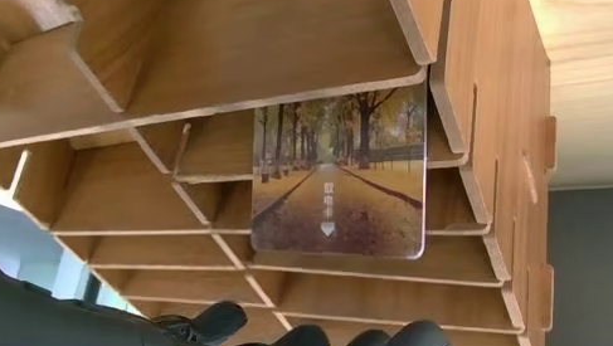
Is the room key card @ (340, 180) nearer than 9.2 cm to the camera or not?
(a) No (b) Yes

(a)

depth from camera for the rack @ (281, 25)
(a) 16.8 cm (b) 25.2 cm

(a)

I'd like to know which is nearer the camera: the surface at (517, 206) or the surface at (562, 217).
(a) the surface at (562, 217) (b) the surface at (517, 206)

(b)

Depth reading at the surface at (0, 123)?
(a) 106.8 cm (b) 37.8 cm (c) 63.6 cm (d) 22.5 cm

(d)

